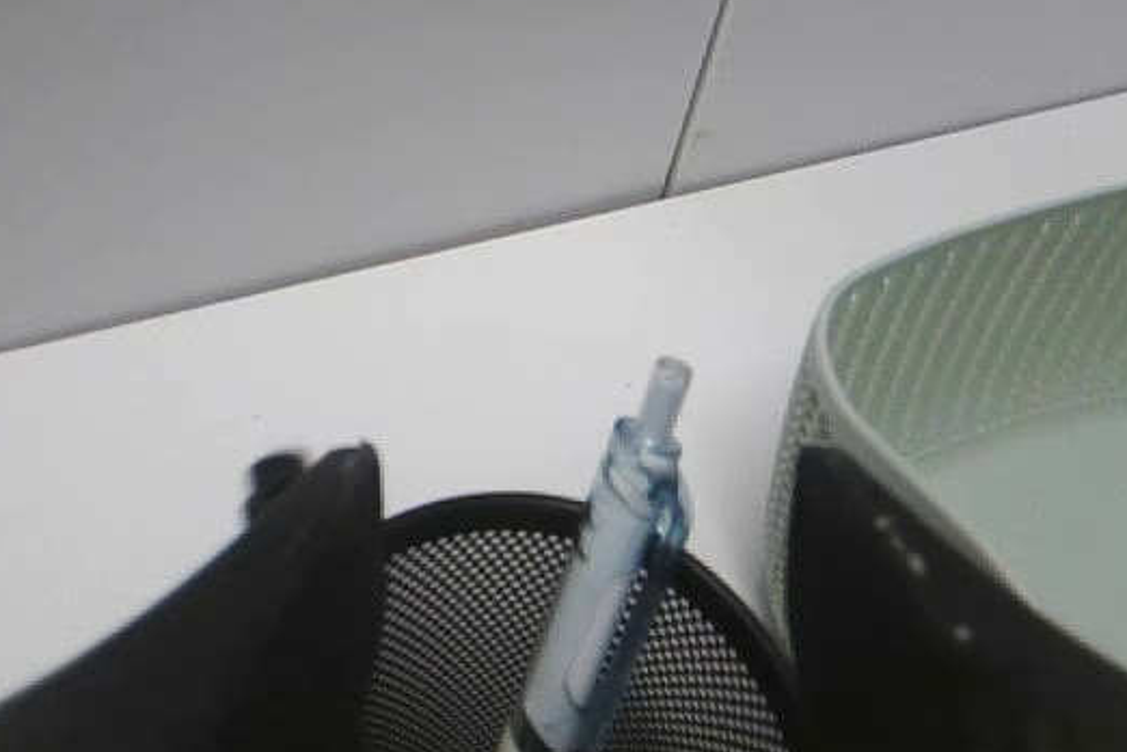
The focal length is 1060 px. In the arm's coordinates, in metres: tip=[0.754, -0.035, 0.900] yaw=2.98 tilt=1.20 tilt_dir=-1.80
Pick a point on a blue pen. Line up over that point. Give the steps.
Blue pen: at (616, 614)
Going straight down, the gripper lands at: (510, 749)
Error right in the image ~ 0.013 m
Error up in the image ~ 0.014 m
Image right, in the arm's axes = (cos(yaw), sin(yaw)) = (cos(2.98), sin(2.98)) = (-0.987, 0.161)
Image up, in the arm's axes = (-sin(yaw), cos(yaw)) = (-0.161, -0.987)
Move = error right * image right + error up * image up = 0.013 * (-0.987, 0.161) + 0.014 * (-0.161, -0.987) = (-0.015, -0.012) m
New position = tip + move = (0.754, -0.035) + (-0.015, -0.012) = (0.739, -0.047) m
Length of the move = sqrt((-0.015)**2 + (-0.012)**2) = 0.019 m
Lined up before moving (within 0.02 m)? 0.019 < 0.02, so yes
